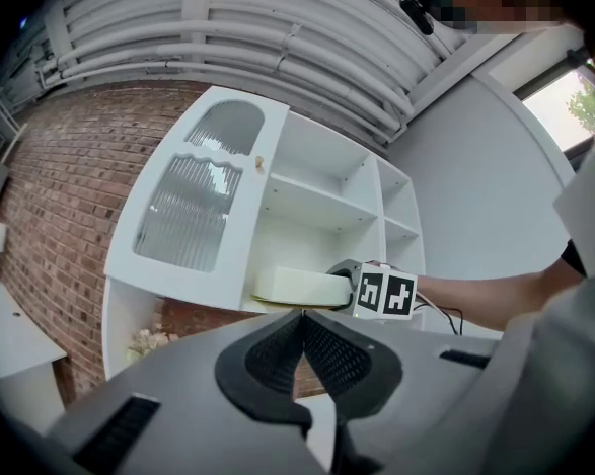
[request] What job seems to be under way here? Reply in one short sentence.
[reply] Someone seems to be using a hand-held gripper to place or pick up a pale, box-like item on a cabinet shelf.
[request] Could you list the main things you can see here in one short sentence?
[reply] I can see a white cabinet with a glass door, a brick wall, white pipes overhead, a black-tipped gripper, a black-and-white marker, a person's arm and a window.
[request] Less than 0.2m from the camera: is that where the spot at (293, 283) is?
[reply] no
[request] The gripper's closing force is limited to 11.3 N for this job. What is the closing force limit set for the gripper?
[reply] 11.3 N
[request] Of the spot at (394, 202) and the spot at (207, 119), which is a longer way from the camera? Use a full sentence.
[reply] Of the spot at (394, 202) and the spot at (207, 119), the one sitting further away is the spot at (394, 202).
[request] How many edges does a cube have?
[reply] Twelve edges
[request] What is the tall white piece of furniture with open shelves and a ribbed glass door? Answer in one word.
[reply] Cabinet
